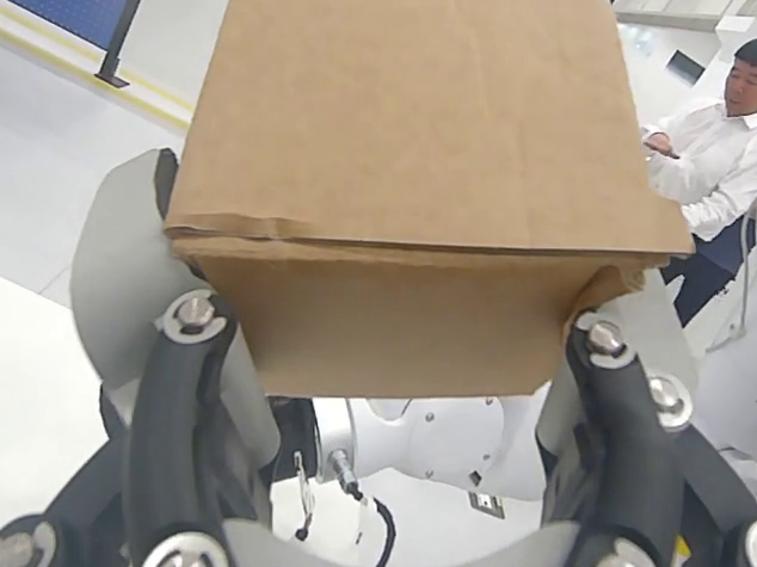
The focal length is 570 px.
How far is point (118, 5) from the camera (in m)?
2.896
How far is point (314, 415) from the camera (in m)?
0.368
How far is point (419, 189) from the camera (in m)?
0.091
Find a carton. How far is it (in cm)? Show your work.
Position in the image: (417, 122)
Opposite edges: (182, 155), (647, 176)
Apparent size = √((647 - 182)² + (176 - 155)²) = 465 px
Actual size ≈ 7.6 cm
Distance from the camera = focal length · actual size / apparent size = 570 · 7.6 / 465 = 9.3 cm
